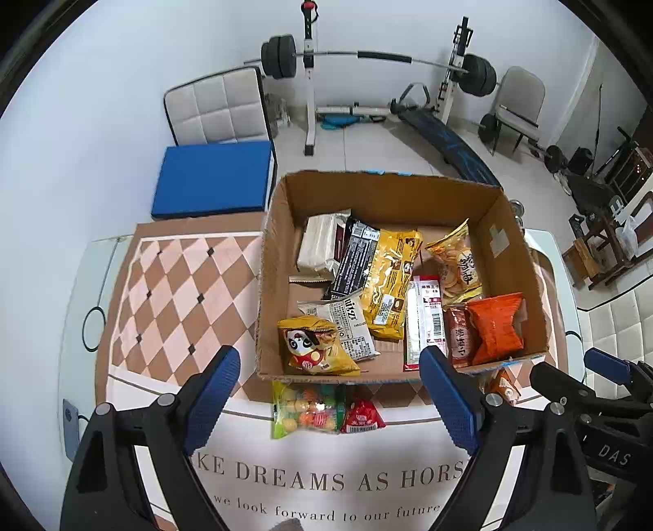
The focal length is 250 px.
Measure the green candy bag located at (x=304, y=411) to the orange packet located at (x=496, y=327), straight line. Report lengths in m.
0.259 m or so.

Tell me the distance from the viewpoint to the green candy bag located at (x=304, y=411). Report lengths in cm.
Looks like 27.2 cm.

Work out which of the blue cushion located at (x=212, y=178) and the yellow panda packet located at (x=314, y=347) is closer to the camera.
The yellow panda packet is nearer.

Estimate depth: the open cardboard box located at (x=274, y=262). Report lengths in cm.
I'd estimate 28.8 cm.

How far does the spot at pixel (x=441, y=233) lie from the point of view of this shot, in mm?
I'd say 387 mm.

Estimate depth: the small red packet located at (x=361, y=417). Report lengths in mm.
Close to 270 mm.

